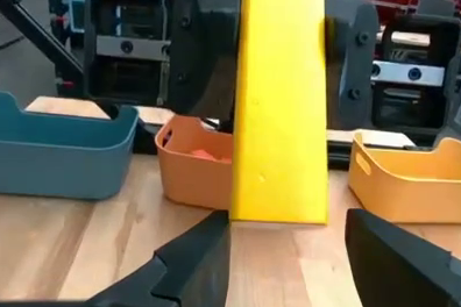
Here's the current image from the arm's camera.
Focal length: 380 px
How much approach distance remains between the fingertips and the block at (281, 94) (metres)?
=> 0.018m
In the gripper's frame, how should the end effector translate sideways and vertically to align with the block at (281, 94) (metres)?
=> 0.002m to the left and 0.034m up
